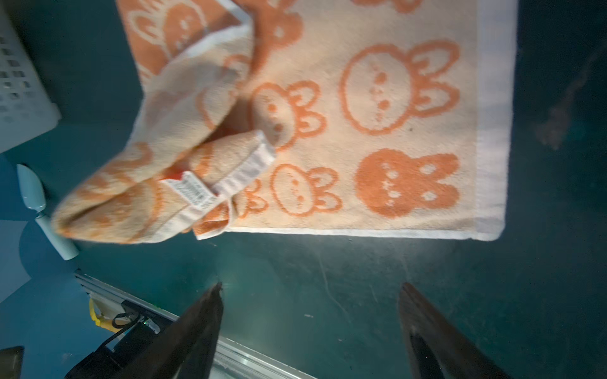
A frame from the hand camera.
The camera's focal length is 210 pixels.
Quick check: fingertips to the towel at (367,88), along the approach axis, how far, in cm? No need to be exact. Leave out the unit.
8
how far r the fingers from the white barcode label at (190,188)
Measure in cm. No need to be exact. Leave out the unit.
10
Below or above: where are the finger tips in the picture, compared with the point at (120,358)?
above
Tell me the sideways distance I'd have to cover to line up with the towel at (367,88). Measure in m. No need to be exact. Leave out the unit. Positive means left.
-0.04
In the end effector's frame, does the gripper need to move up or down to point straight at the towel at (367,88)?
up
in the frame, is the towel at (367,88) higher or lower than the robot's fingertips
higher
